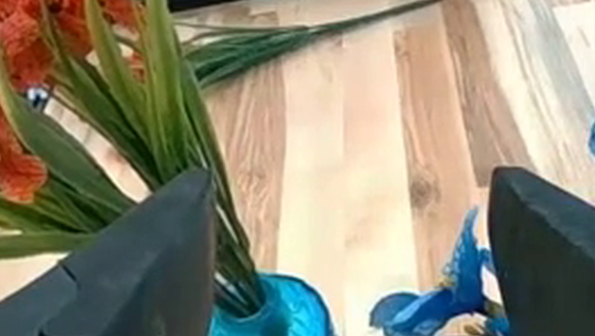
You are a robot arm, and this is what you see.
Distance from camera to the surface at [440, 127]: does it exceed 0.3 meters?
Yes.
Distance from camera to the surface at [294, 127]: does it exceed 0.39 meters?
Yes.
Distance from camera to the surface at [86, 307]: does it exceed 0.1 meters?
No.
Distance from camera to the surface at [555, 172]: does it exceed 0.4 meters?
Yes.
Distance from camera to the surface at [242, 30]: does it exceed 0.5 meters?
Yes.
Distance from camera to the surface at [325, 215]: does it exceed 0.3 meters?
Yes.
